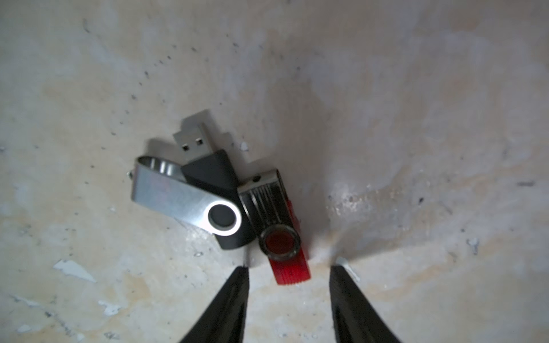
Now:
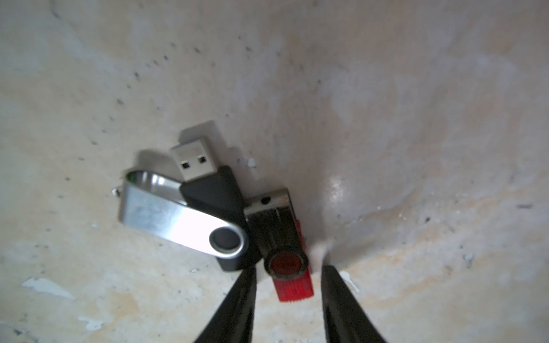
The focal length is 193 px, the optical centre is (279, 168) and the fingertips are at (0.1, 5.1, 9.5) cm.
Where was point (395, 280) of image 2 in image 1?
[396, 268]
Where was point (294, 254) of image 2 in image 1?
[286, 232]
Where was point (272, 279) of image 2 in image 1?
[268, 259]
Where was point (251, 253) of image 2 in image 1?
[246, 231]
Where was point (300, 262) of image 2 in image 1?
[292, 240]
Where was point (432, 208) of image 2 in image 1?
[424, 188]
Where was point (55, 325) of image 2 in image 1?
[78, 308]
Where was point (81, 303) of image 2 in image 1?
[101, 286]
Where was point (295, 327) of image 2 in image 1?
[298, 319]
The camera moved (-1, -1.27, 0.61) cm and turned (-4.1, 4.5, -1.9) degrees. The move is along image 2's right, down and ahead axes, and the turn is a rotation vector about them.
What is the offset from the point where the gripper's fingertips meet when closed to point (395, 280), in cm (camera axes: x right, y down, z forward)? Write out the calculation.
Same point in image 1: (396, 268)
Lens distortion: small
Without the rotation = (396, 268) rotated by (4.1, -4.5, 1.9) degrees = (370, 251)
Disparity in y = 251 − 280 = -29 px
Pixels from centre = 251 − 168 = 83 px
Depth = (focal length × move down − pixels from centre × move ahead) / disparity = (193 × (-1.27) − 83 × 0.61) / (-29) = (-245.11 − 50.63) / (-29) = -295.74 / (-29) = 10.2 cm
Right of the camera ≈ 6.1 cm
Down from the camera ≈ 5.6 cm
From the fingertips = (right, down, depth) − fingertips = (6.1, 5.6, 10.2) − (0.1, 5.1, 9.5) = (6.0, 0.5, 0.7) cm
Between the fingers? no
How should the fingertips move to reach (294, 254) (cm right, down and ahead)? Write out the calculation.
Same point in image 1: (286, 232)
Lens distortion: small
Without the rotation = (286, 232) rotated by (4.1, -4.5, 1.9) degrees = (269, 217)
Disparity in y = 217 − 254 = -37 px
Pixels from centre = 217 − 168 = 49 px
Depth = (focal length × move down − pixels from centre × move ahead) / disparity = (193 × (-1.27) − 49 × 0.61) / (-37) = (-245.11 − 29.89) / (-37) = -275 / (-37) = 7.4 cm
Right of the camera ≈ 0.6 cm
Down from the camera ≈ 3.1 cm
From the fingertips = (right, down, depth) − fingertips = (0.6, 3.1, 7.4) − (0.1, 5.1, 9.5) = (0.5, -2.0, -2.1) cm
Between the fingers? no
